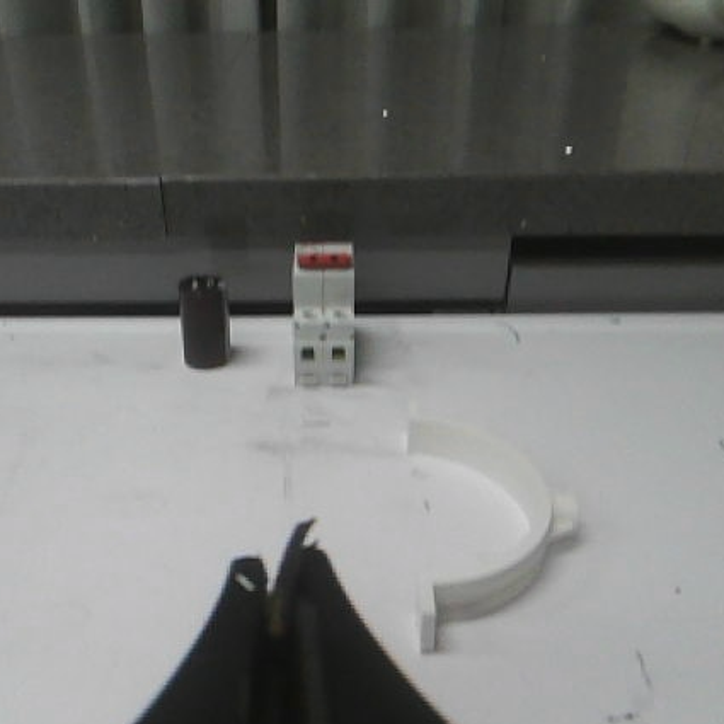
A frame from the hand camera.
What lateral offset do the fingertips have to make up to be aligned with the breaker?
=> 1.1 inches right
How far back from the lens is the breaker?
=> 18.7 inches
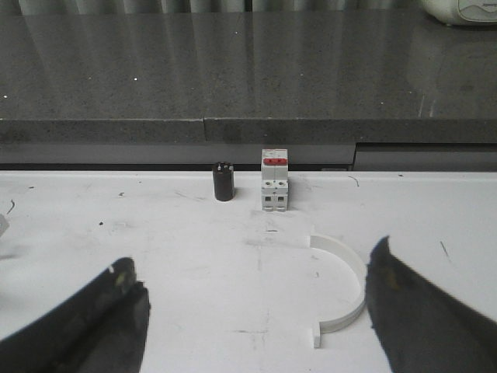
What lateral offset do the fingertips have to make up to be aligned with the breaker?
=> 1.3 inches right
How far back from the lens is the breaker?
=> 20.0 inches
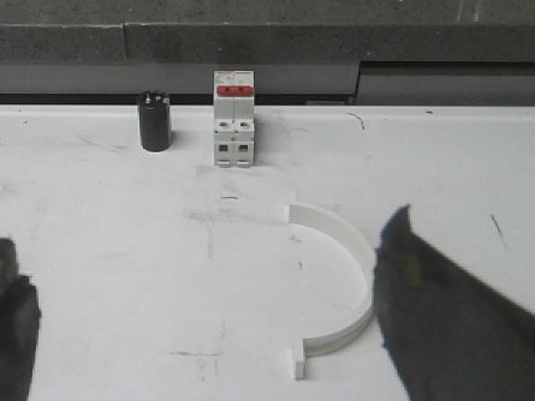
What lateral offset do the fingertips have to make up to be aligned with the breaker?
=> 1.3 inches right
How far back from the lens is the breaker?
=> 20.0 inches
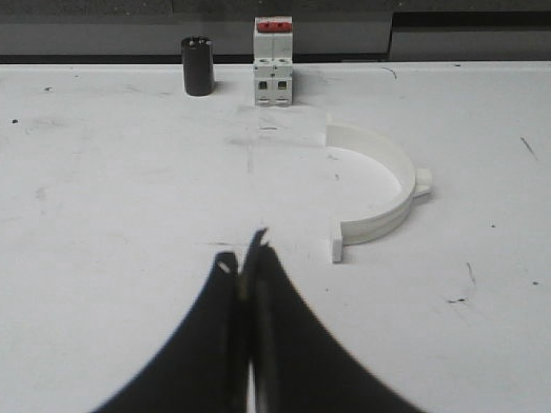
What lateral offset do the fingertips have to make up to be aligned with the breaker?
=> 1.0 inches right
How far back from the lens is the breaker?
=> 18.3 inches
